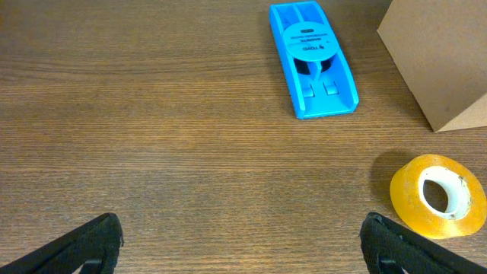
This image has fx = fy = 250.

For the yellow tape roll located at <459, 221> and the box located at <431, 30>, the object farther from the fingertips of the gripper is the box.
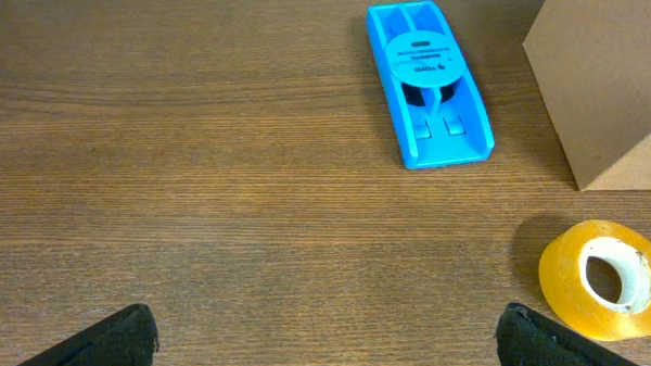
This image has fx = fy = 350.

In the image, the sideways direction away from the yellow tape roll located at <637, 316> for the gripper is left.
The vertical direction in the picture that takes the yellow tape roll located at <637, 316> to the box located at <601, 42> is up.
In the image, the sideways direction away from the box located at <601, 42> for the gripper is left.
